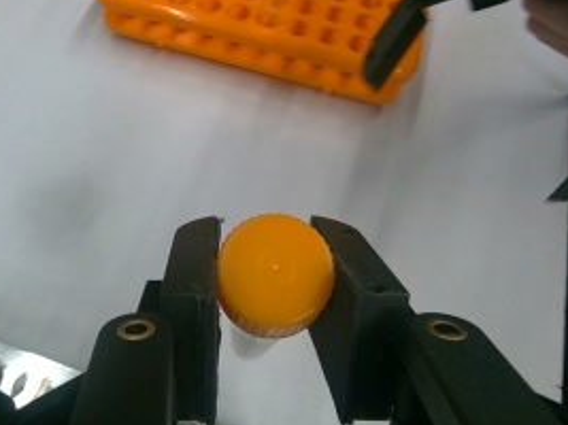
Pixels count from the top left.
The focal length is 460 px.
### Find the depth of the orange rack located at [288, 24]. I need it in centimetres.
33.2cm or so.

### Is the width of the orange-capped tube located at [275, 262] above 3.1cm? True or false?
false

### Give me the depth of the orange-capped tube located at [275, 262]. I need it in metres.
It's about 0.079m away.

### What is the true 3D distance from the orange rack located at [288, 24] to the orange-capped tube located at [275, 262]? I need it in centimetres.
That's roughly 29.7cm.

